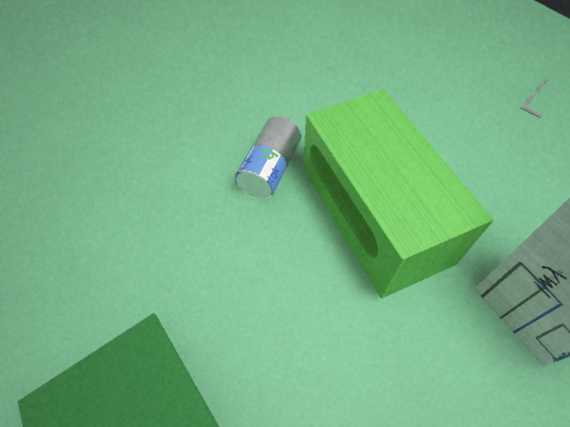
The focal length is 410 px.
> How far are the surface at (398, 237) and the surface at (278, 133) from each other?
about 13.5 cm
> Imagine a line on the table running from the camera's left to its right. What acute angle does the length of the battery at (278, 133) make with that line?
about 68 deg
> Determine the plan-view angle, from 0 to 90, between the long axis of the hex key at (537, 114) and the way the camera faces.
about 42 deg
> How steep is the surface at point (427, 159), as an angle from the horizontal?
about 0 deg
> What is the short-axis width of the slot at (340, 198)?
about 2.7 cm
